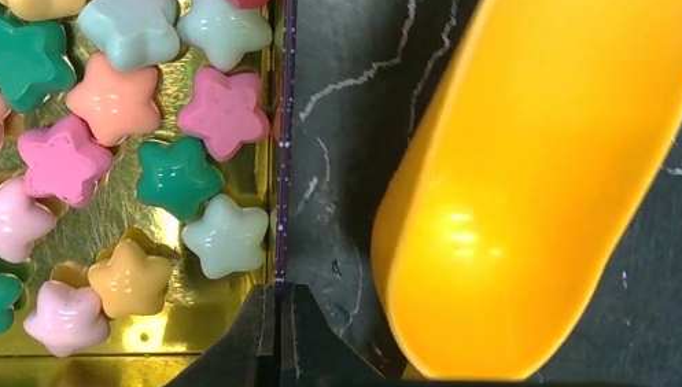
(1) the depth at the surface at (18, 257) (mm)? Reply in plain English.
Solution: 152 millimeters, roughly.
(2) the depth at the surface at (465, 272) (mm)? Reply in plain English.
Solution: 172 millimeters, roughly.
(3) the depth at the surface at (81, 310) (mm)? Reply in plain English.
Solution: 155 millimeters, roughly.
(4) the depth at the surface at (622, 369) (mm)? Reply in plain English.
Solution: 220 millimeters, roughly.
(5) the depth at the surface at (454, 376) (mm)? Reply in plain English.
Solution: 161 millimeters, roughly.
